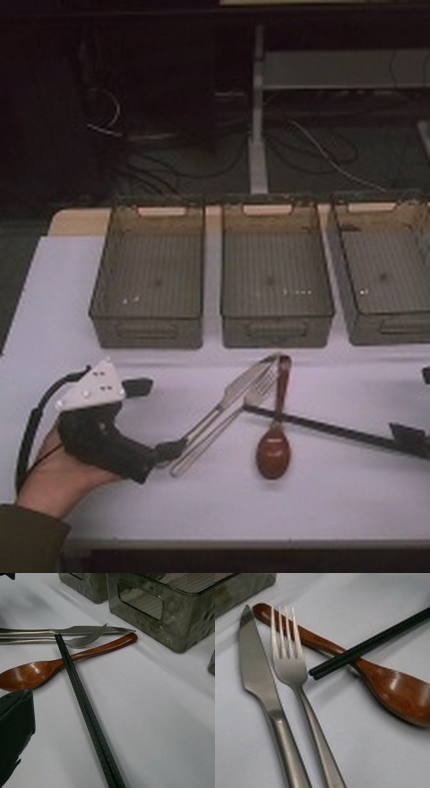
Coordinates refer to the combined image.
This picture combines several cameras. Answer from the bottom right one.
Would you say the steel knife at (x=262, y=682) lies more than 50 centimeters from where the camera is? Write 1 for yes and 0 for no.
0
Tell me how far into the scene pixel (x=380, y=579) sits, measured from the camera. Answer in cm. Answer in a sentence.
The estimated depth of pixel (x=380, y=579) from the camera is 37.3 centimeters.
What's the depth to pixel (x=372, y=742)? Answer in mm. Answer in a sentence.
Along the camera's viewing axis, pixel (x=372, y=742) is 198 millimeters out.
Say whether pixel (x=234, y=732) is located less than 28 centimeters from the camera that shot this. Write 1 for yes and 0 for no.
1
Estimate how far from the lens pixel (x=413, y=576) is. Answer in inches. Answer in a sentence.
From the lens, pixel (x=413, y=576) is about 15.5 inches away.
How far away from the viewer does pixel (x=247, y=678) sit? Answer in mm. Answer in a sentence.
The camera is separated from pixel (x=247, y=678) by 211 millimeters.
